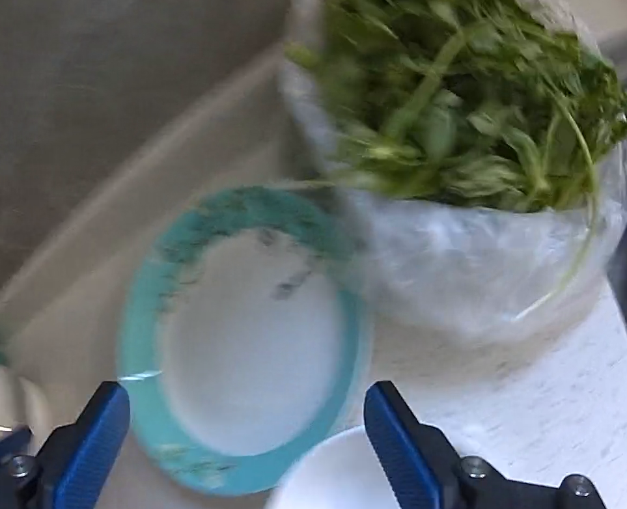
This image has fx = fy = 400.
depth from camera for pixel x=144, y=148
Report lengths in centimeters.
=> about 30.9cm
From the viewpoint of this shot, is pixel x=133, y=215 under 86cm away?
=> yes
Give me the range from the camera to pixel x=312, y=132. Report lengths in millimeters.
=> about 201mm
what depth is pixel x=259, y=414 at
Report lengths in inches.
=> about 9.9in
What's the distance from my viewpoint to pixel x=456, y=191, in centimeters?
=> about 17.6cm
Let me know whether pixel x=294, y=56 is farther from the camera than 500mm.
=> no
